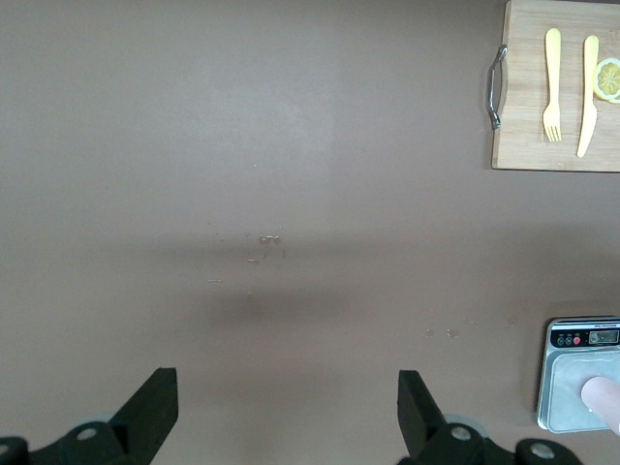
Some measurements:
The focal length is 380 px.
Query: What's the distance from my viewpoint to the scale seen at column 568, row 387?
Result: 62.5 centimeters.
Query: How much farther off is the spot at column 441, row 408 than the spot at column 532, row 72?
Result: 8.5 centimeters.
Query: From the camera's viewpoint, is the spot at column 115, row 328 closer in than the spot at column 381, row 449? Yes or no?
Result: Yes.
